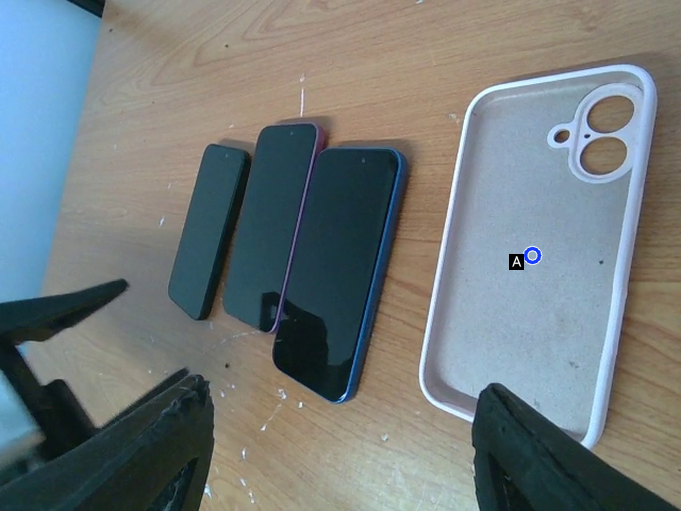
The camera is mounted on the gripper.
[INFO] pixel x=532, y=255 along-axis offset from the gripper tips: 0.088 m
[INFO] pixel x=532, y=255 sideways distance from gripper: Right: 0.080 m
